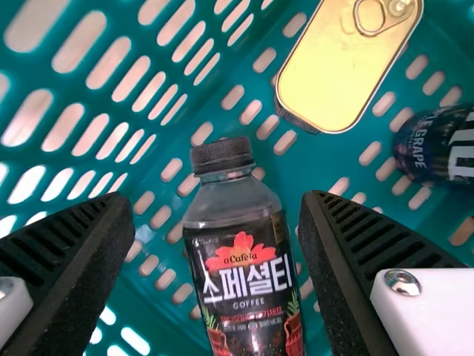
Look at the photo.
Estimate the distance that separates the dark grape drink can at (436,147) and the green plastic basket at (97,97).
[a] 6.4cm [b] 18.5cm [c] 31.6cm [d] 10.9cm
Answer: b
